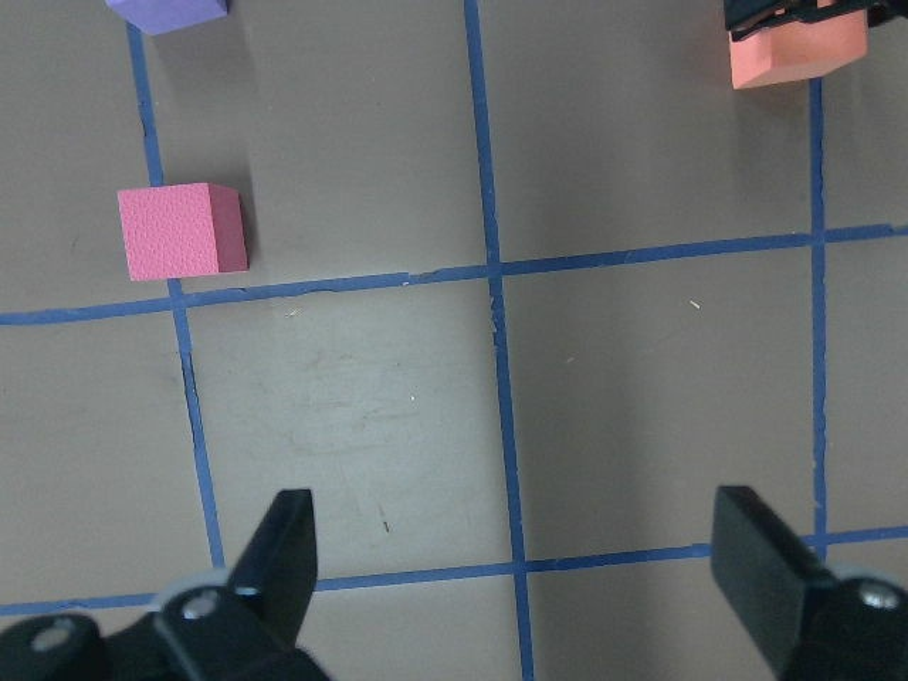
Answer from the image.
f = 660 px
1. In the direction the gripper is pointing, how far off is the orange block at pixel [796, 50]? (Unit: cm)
roughly 29.6 centimetres
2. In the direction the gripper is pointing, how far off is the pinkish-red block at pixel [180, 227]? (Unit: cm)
roughly 28.6 centimetres
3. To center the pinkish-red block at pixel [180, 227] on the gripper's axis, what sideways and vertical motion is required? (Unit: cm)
left 20.4 centimetres, then up 5.2 centimetres
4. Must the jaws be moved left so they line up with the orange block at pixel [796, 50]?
no
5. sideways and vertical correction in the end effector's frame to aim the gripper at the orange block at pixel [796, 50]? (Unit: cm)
right 18.8 centimetres, then up 16.1 centimetres
